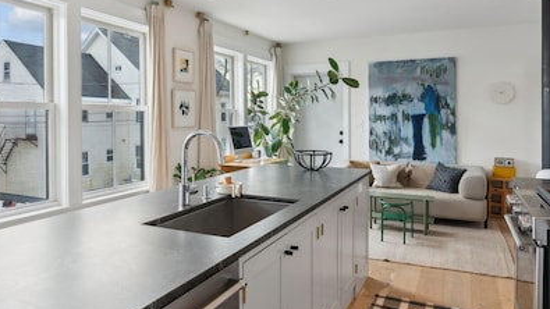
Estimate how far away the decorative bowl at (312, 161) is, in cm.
307.7
